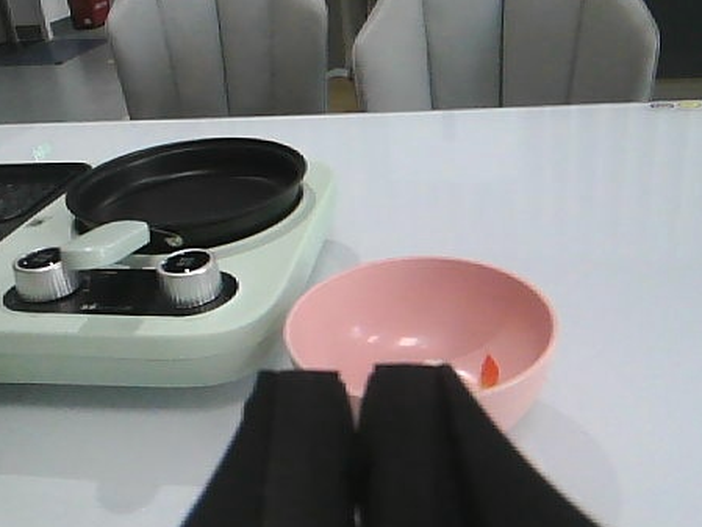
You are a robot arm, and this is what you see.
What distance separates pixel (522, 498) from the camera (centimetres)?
Estimated at 8.0cm.
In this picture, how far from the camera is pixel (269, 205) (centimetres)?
Maybe 48.3cm.
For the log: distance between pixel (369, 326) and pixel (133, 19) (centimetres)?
Just about 143.7cm.
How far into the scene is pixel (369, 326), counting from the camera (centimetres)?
About 42.8cm from the camera.
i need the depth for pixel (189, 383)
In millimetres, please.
Depth: 405mm.
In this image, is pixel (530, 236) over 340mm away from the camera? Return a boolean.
True
